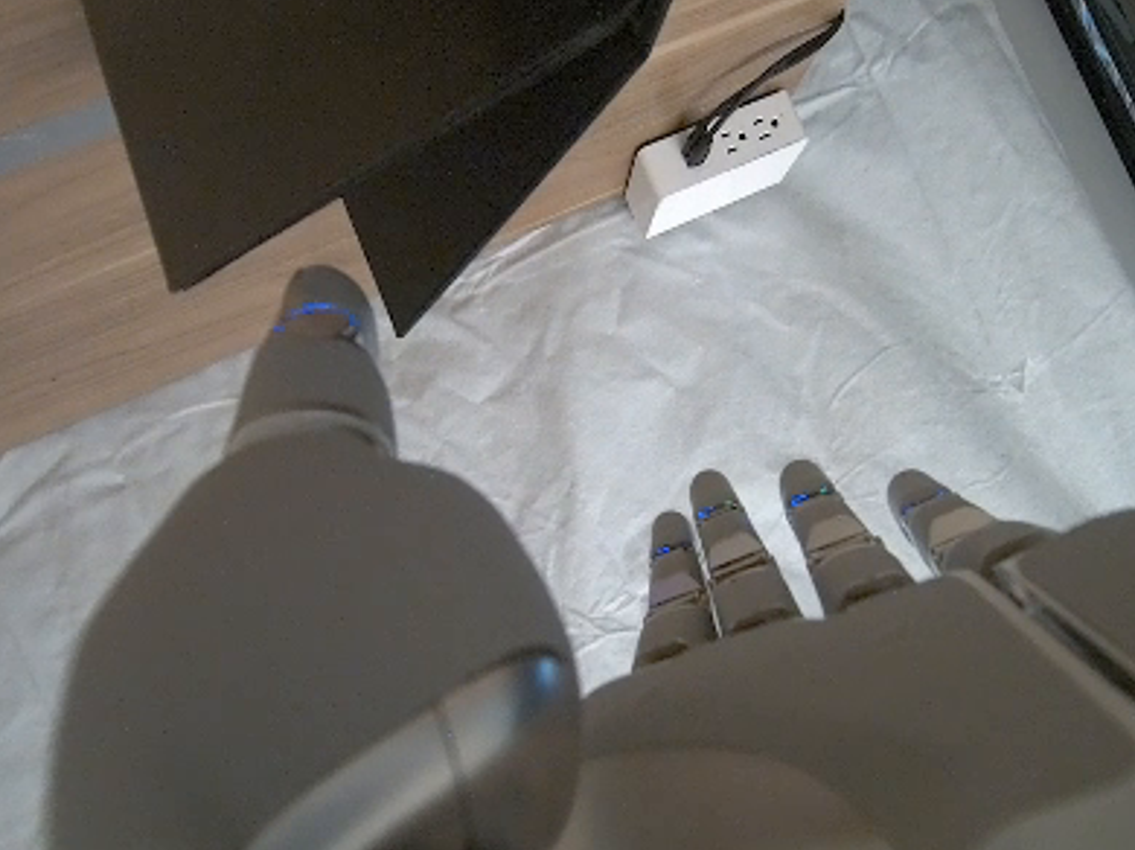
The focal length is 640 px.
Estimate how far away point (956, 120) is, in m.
0.582
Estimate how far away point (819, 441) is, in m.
0.578
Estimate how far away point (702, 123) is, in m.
0.503
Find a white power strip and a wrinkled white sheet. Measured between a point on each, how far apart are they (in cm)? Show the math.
White power strip: at (682, 193), depth ≈ 53.0 cm
Wrinkled white sheet: at (889, 324), depth ≈ 59.4 cm
Gap across the image ≈ 21.7 cm
Depth gap = 59.4 − 53.0 = 6.4 cm
Distance = √(gap across the image² + depth gap²) = √(21.7² + 6.4²) = 22.6 cm
